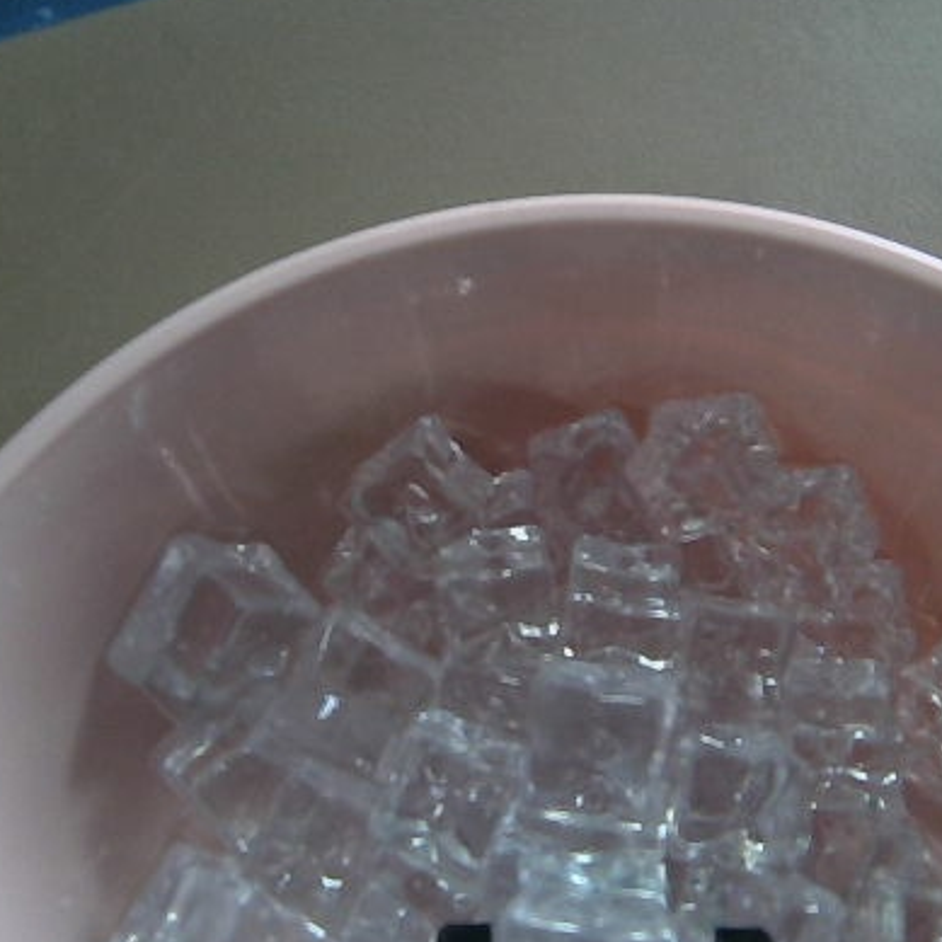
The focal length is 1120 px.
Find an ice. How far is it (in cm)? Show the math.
Position in the image: (219, 621)
Edges: (168, 711), (263, 545)
Size in the image = sqrt((263 - 168)^2 + (711 - 545)^2) = 191 px
True size: about 3.1 cm
Depth = focal length * true size / size in the image = 1120 * 3.1 / 191 = 18.2 cm
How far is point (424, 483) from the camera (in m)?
0.194
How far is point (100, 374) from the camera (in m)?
0.135
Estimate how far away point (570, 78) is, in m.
0.240
